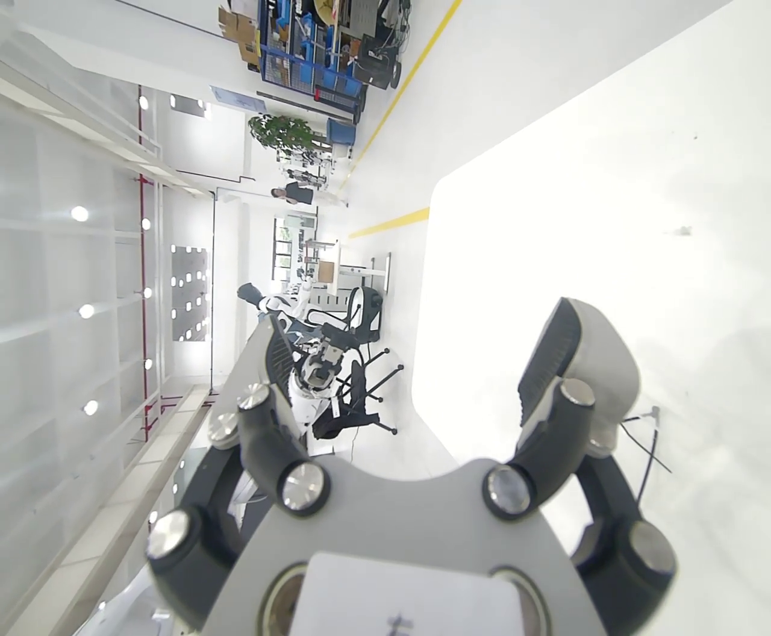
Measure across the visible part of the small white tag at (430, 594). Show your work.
Actual size: about 3.5 cm
Edges: (300, 594), (517, 594)
Size in the image = 517 - 300 = 217 px
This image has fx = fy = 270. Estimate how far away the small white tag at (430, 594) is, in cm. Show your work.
Distance from the camera = focal length * actual size / size in the image = 270 * 3.5 / 217 = 4.4 cm
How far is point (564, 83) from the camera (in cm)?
112.1
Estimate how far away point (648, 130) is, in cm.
25.5
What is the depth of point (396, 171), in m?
3.03
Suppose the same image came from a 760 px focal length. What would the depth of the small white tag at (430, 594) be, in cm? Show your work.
Distance from the camera = focal length * actual size / size in the image = 760 * 3.5 / 217 = 12.3 cm
